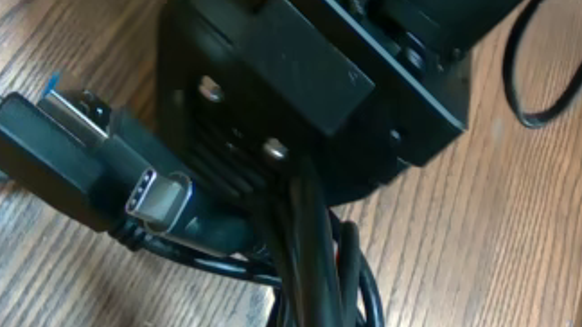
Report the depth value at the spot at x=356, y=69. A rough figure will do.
12 cm
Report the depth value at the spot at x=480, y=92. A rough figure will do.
32 cm
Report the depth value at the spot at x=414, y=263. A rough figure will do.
27 cm
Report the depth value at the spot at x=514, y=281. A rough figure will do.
30 cm
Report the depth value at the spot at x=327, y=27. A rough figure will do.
12 cm
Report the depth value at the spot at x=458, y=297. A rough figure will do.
28 cm
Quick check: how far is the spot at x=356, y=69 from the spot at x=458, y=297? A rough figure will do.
19 cm
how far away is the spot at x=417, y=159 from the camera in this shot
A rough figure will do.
13 cm
